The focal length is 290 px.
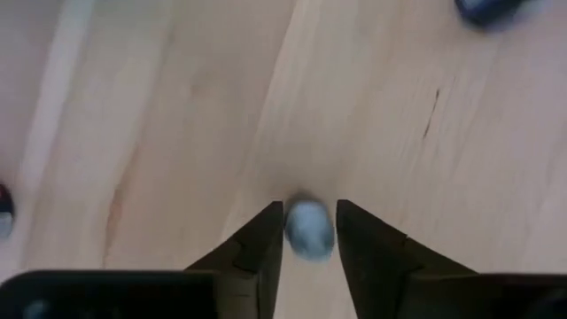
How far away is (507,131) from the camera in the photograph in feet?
0.43

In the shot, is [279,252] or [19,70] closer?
[279,252]

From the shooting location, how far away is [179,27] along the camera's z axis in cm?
12.2

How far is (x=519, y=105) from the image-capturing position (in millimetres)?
130

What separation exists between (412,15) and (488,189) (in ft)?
0.28

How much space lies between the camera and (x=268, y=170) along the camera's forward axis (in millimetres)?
128

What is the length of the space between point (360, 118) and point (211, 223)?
3.21 inches

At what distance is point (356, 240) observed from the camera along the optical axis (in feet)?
0.28

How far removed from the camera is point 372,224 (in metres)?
0.08

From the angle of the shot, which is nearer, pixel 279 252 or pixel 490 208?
pixel 279 252

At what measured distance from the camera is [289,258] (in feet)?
0.43

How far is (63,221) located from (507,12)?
0.687 feet

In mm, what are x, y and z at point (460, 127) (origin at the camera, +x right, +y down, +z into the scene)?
(79, -16, 130)

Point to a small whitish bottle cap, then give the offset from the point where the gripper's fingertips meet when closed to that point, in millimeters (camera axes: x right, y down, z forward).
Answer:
(308, 228), offset (-1, 6, 0)

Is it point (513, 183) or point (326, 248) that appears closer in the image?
point (326, 248)

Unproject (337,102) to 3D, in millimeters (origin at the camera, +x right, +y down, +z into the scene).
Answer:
(23, -26, 127)

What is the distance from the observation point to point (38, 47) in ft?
0.40

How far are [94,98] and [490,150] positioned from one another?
0.18 meters
